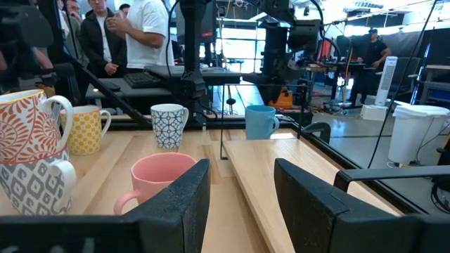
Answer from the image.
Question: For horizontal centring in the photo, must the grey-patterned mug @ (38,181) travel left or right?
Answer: right

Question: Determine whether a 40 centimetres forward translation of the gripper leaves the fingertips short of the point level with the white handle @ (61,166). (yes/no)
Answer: no

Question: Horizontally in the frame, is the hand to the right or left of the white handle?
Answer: right

